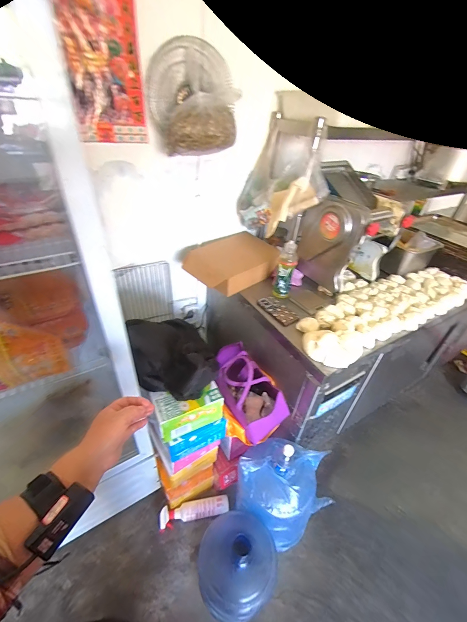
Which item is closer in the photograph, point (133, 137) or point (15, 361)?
point (15, 361)

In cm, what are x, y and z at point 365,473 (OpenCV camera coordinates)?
(66.1, 81.5, 138.8)

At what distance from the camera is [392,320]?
39.59 inches

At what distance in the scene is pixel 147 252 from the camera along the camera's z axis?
1.202m

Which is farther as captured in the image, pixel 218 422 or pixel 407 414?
pixel 407 414

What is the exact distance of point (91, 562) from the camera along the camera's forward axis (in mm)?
1050

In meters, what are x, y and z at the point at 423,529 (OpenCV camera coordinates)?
(0.846, 0.973, 1.229)

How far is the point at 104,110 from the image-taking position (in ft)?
2.965

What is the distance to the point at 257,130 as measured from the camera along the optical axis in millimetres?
1185

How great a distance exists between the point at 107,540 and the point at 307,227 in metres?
1.510

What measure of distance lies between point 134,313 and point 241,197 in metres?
0.748

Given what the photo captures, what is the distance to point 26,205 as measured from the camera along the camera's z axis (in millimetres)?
640

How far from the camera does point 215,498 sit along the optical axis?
1.189m

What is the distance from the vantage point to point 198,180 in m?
1.163

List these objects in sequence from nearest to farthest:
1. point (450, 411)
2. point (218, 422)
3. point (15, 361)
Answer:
point (15, 361)
point (218, 422)
point (450, 411)

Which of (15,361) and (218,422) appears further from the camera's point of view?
(218,422)

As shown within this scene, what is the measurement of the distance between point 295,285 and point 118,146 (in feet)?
2.744

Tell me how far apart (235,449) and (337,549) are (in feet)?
1.863

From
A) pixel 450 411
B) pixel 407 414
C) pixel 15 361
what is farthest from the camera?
pixel 450 411

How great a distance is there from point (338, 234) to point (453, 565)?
1.425 m

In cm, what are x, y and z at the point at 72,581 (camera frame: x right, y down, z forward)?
(-58.7, 98.9, 101.1)

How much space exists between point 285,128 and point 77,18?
772mm

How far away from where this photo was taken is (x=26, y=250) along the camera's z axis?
0.658m
